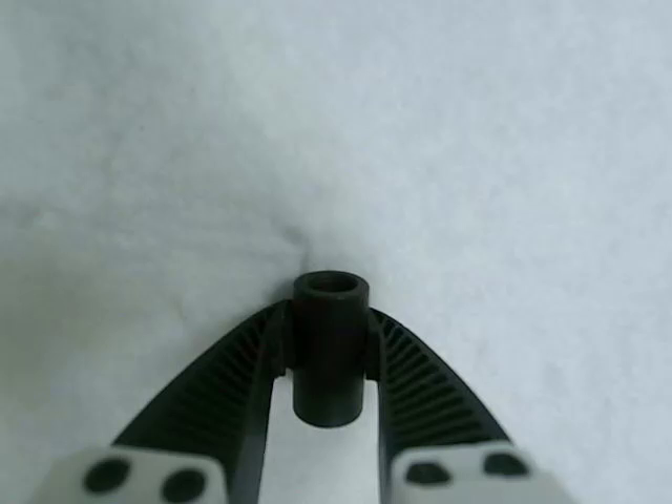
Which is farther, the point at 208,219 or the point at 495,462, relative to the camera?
the point at 208,219

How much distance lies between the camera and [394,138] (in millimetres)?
150

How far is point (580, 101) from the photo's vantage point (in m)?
0.154

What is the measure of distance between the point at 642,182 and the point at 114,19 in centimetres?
17.2

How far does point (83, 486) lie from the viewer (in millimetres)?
68

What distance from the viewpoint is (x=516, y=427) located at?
7.01 inches

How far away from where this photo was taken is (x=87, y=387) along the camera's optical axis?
0.512 ft

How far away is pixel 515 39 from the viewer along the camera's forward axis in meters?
0.147

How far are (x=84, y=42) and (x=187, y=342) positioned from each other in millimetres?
94

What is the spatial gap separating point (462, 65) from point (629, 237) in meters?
0.084

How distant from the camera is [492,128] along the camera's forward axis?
0.152m

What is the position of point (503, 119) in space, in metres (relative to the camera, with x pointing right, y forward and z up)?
(0.051, 0.152, 0.043)

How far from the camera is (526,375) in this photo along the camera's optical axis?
0.173 meters

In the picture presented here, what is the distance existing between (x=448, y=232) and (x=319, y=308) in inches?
2.32

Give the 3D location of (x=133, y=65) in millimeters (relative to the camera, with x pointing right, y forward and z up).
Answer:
(-59, 133, 52)

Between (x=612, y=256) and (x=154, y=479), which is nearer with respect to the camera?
(x=154, y=479)

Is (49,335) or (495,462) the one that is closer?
(495,462)

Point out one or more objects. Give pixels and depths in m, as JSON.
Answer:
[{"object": "black sleeve", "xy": [331, 345], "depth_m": 0.125}]
